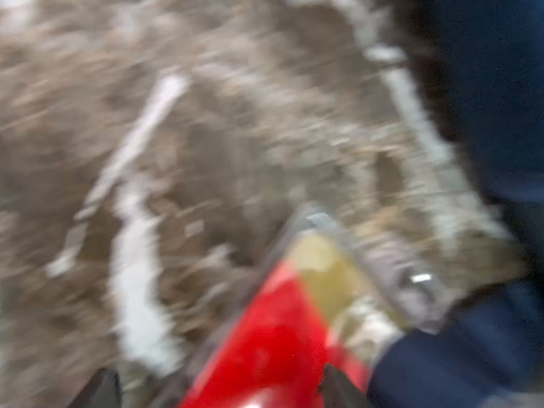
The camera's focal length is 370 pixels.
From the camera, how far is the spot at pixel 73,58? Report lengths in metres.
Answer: Close to 0.080 m.
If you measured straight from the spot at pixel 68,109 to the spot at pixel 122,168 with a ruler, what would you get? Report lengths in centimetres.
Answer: About 1.9 cm.
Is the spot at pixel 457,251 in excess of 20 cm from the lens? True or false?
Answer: false
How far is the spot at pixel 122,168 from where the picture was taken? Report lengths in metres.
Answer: The depth is 0.089 m.
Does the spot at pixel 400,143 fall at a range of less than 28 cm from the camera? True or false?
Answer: true
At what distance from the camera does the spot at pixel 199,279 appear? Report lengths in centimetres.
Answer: Looks like 10.3 cm.
